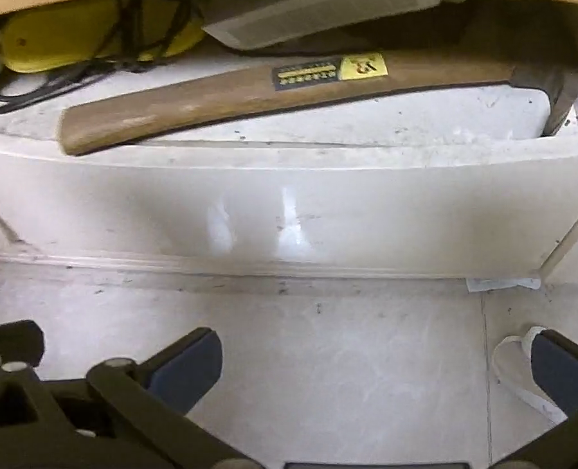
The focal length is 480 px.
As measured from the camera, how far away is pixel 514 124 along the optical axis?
0.259 metres

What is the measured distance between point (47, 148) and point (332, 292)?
26.7 cm

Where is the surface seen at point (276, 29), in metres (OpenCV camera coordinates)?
(-0.011, -0.128, 0.282)

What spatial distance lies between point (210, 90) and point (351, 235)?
129 mm

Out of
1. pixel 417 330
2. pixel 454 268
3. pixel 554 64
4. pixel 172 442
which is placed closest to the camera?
pixel 172 442

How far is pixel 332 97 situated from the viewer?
10.44 inches

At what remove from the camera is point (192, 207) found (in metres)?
0.307

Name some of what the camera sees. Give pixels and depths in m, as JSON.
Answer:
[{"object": "open drawer", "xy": [263, 196], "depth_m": 0.286}, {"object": "hammer", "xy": [275, 90], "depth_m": 0.260}]

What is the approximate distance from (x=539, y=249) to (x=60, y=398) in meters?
0.317

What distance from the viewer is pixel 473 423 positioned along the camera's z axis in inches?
13.97

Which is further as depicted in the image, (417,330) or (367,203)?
(417,330)

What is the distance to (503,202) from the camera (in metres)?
0.264

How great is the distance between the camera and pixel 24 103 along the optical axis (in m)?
0.313

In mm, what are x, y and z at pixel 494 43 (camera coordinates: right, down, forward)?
(126, -122, 265)

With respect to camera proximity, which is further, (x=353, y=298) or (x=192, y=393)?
(x=353, y=298)

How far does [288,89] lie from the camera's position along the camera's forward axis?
0.851ft

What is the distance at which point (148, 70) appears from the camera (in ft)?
1.024

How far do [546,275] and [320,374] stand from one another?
20.3cm
